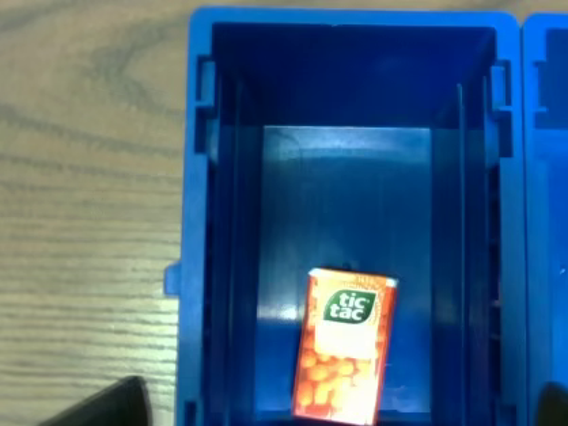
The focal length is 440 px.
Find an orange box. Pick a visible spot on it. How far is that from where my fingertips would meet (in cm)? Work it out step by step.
Where the fingertips would meet: pixel (333, 408), depth: about 9.6 cm
Orange box: pixel (349, 297), depth: about 17.2 cm
Ahead = object depth - fingertip depth = 17.2 - 9.6 = 7.6 cm
Right of the fingertips: about 0.6 cm
Down from the fingertips: about -1.5 cm
Straight-line distance = sqrt(ahead^2 + right^2 + down^2) = sqrt(7.6^2 + 0.6^2 + (-1.5)^2) = 7.8 cm
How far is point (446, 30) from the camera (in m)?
0.125
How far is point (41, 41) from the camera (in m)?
0.218
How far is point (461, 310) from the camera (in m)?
0.158
